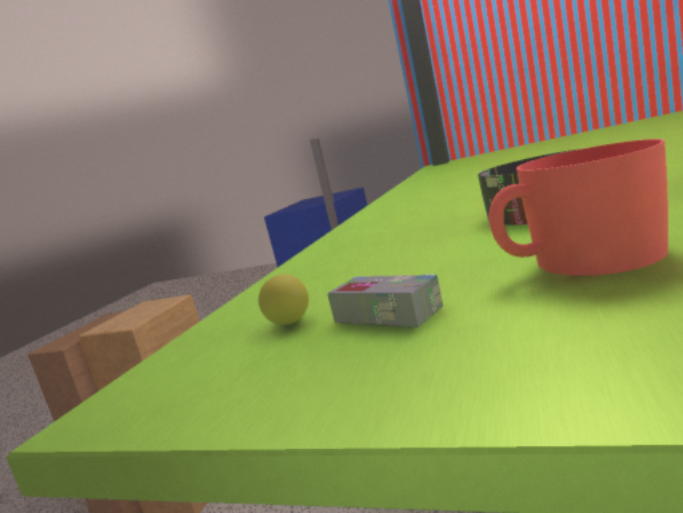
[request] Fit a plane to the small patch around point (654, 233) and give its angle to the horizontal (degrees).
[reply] 85
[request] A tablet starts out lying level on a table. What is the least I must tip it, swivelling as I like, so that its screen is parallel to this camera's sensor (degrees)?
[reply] 78
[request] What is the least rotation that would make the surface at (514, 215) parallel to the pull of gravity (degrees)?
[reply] 5
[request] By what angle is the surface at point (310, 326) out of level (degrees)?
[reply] 0
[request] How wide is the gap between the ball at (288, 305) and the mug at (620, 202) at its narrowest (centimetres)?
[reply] 14.7
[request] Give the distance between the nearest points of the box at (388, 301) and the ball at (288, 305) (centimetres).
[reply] 2.4
